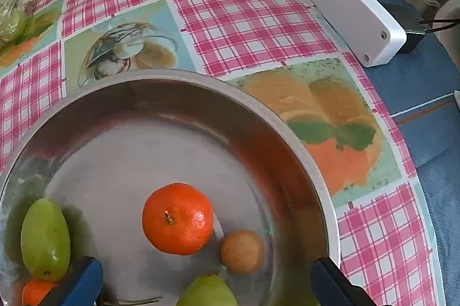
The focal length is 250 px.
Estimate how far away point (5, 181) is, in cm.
14.1
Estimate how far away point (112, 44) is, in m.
0.192
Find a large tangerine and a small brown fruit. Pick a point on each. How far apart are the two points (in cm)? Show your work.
Large tangerine: pixel (177, 218), depth ≈ 12.4 cm
Small brown fruit: pixel (242, 251), depth ≈ 13.2 cm
Offset across the image ≈ 3.9 cm
Depth offset = 13.2 − 12.4 = 0.8 cm
Distance = √(offset across the image² + depth offset²) = √(3.9² + 0.8²) = 4.0 cm
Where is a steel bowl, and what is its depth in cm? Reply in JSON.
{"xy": [132, 103], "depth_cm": 15.8}
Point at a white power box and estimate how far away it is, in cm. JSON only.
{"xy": [354, 13], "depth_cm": 14.7}
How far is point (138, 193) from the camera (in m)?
0.164
